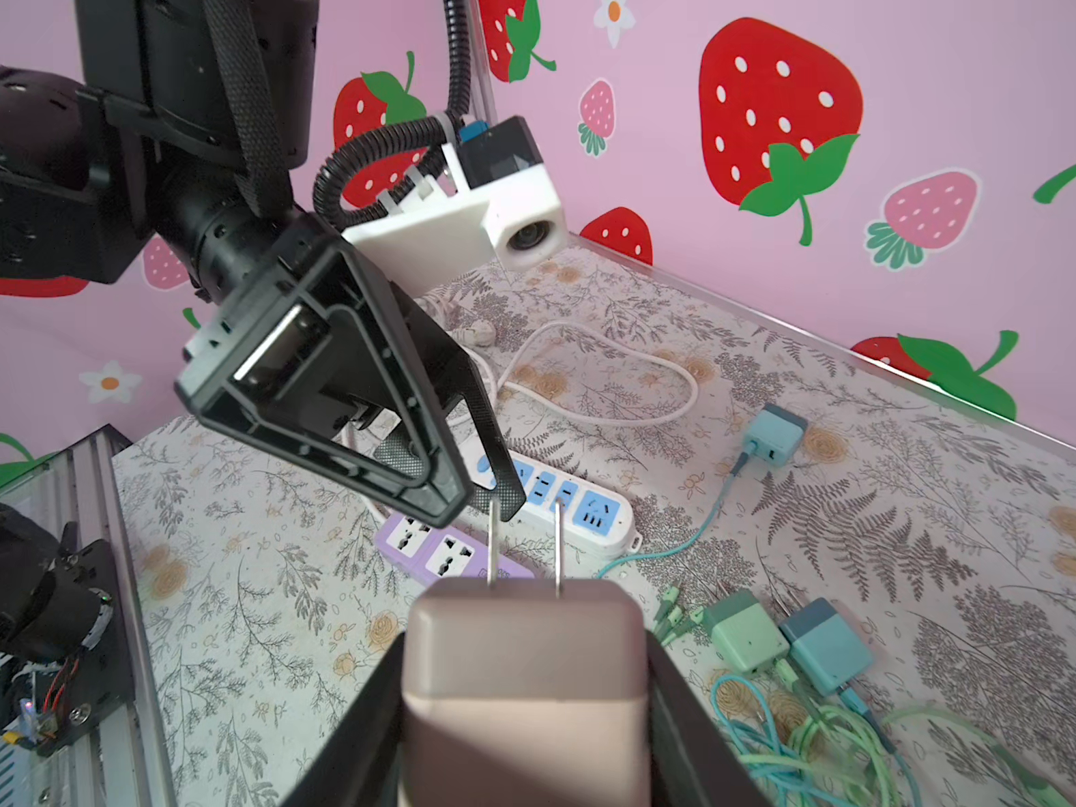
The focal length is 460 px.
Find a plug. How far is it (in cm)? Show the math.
Pixel: (749, 640)
Edge pixels: (718, 650), (769, 615)
Span in the image = sqrt((769 - 718)**2 + (650 - 615)**2) = 62 px
Real span ~ 4.4 cm
Depth = focal length * real span / span in the image = 460 * 4.4 / 62 = 32.6 cm
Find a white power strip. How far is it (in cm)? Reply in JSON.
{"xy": [599, 513], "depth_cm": 41.1}
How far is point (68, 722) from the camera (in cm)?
39.1
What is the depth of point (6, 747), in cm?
39.7
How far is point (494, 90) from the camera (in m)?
0.771
